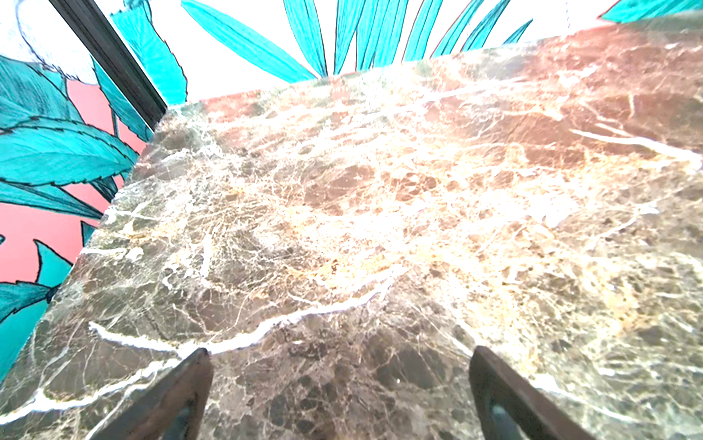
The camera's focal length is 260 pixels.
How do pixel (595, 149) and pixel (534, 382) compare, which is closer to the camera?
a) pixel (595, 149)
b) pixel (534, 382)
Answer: b
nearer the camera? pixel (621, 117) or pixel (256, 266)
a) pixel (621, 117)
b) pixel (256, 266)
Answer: b
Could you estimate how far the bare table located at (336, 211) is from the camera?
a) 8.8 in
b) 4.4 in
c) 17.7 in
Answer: a
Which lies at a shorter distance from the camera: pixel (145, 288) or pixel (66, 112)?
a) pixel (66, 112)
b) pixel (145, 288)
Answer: b
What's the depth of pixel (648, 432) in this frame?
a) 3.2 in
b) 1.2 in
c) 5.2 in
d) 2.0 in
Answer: c
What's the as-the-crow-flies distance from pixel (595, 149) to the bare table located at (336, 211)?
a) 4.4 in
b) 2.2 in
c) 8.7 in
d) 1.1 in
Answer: c
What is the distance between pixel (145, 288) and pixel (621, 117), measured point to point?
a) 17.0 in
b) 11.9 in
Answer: a
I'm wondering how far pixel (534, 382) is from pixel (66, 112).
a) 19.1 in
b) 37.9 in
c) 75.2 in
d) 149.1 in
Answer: a
